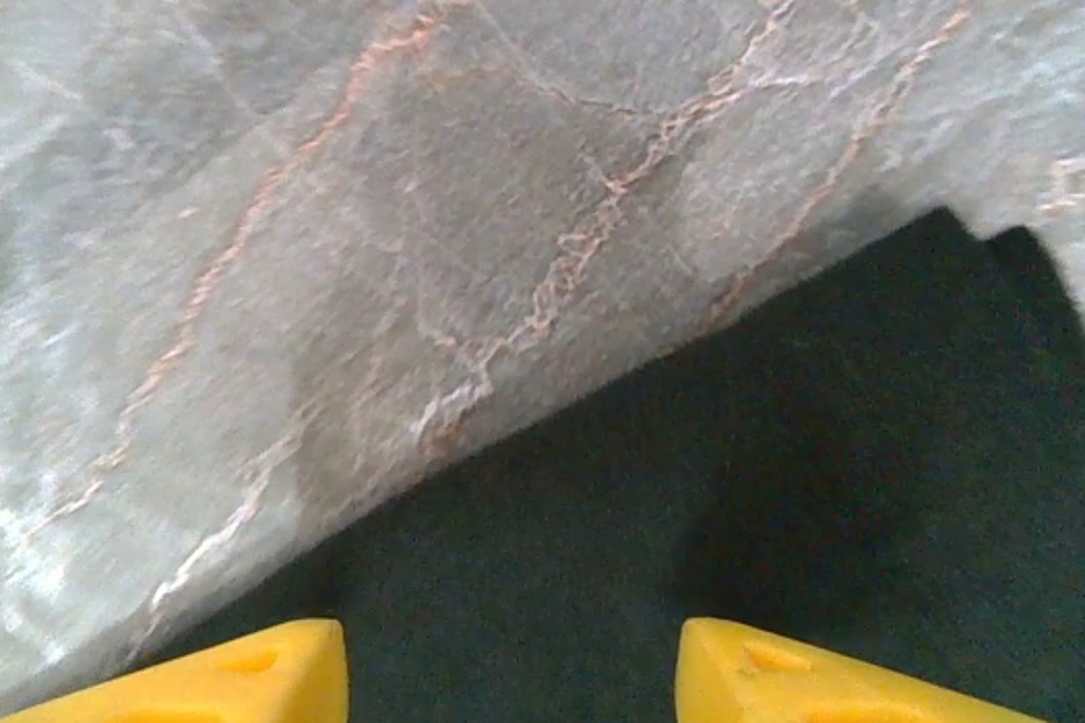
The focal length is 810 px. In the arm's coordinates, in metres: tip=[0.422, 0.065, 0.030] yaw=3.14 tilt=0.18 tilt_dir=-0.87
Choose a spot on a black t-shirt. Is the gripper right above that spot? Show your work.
Black t-shirt: at (707, 525)
Going straight down, the gripper lands at: (519, 610)
Offset right in the picture ~ 0.022 m
Offset up in the picture ~ 0.015 m
Picture right, in the arm's axes = (cos(yaw), sin(yaw)) = (cos(3.14), sin(3.14)) = (-1.000, 0.002)
Picture up, in the arm's axes = (-sin(yaw), cos(yaw)) = (-0.002, -1.000)
Move = offset right * picture right + offset up * picture up = 0.022 * (-1.000, 0.002) + 0.015 * (-0.002, -1.000) = (-0.022, -0.015) m
Target = tip + move = (0.422, 0.065) + (-0.022, -0.015) = (0.400, 0.050) m
Length of the move = sqrt((-0.022)**2 + (-0.015)**2) = 0.027 m
Lined up (within 0.02 m)? 0.027 >= 0.02, so no
